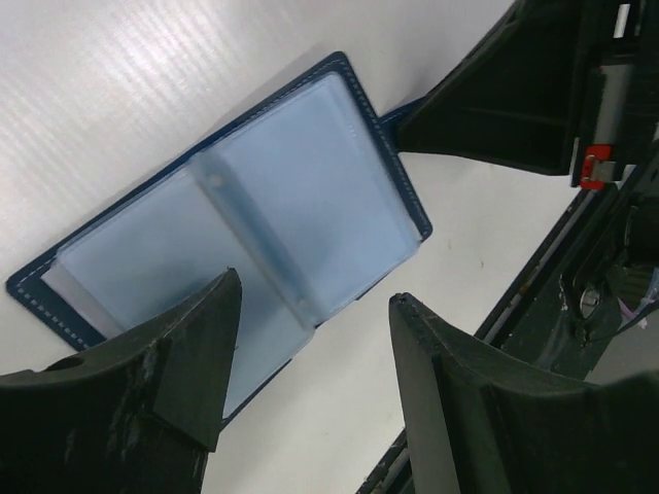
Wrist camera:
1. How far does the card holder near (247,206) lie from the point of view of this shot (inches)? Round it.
7 inches
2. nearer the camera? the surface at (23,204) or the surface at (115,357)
the surface at (115,357)
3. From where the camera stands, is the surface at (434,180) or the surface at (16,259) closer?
the surface at (16,259)
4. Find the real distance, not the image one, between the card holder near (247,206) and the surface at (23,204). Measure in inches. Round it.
3 inches
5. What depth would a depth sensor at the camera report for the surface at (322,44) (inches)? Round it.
7 inches
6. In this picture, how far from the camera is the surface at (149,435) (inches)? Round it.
3 inches
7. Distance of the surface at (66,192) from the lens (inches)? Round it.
6 inches
